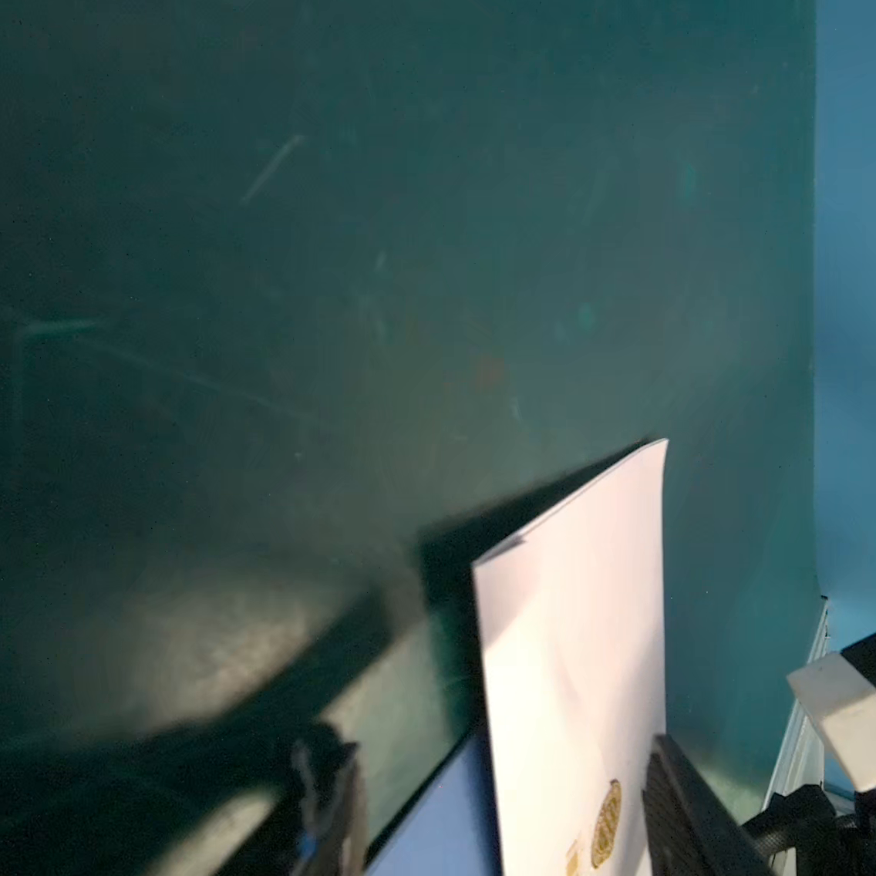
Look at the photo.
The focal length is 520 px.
Prompt: How much space is there between your fingertips and the gold seal @ (606, 826), in inches? Round it. Leave out the unit.
Response: 4

